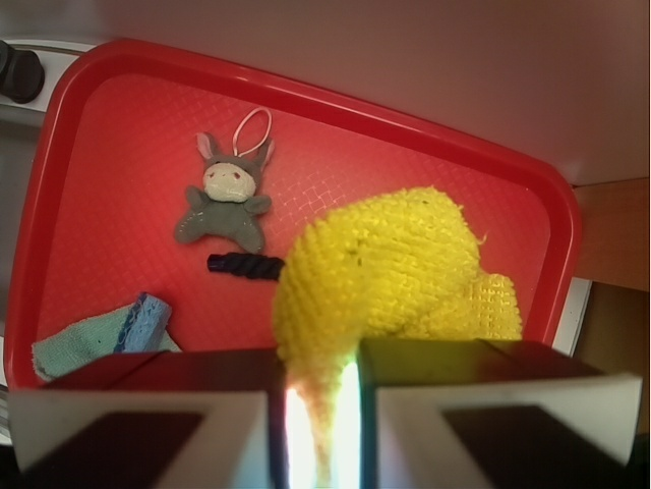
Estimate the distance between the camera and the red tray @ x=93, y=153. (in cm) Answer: 23.7 cm
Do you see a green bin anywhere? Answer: nope
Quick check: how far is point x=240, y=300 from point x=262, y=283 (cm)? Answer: 2.1 cm
